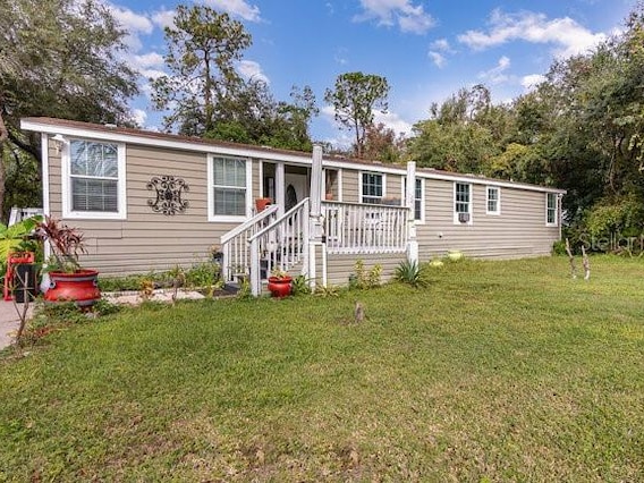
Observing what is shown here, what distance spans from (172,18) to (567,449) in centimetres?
2228

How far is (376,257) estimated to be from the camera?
725cm

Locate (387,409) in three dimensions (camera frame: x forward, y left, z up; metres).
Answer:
(2.44, -0.40, -1.04)

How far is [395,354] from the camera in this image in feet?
11.3

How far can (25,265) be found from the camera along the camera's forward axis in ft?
17.9

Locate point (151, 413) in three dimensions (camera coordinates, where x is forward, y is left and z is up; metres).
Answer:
(2.37, 1.03, -1.03)

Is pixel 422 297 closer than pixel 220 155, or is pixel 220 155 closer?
pixel 422 297

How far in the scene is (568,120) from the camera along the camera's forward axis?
14417 mm

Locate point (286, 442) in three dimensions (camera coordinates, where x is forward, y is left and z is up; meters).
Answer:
(2.10, 0.19, -1.07)

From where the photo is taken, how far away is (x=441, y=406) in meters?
2.49

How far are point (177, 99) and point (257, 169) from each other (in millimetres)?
14549

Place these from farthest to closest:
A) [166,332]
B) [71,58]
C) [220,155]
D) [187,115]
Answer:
[187,115] > [71,58] > [220,155] > [166,332]

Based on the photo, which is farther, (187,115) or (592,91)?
(187,115)

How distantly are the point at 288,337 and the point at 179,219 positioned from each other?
13.8 ft

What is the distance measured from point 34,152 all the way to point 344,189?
11.0m

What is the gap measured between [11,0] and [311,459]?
13.6 m

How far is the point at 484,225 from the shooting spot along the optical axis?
12.2 meters

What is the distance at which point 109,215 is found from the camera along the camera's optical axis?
650 cm

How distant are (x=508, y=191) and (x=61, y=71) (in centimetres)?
1447

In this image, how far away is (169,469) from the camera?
1.87 m

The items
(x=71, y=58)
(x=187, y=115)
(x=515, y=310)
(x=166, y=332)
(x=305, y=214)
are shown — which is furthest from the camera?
(x=187, y=115)

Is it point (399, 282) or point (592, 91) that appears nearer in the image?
point (399, 282)

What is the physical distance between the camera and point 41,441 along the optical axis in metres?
2.05
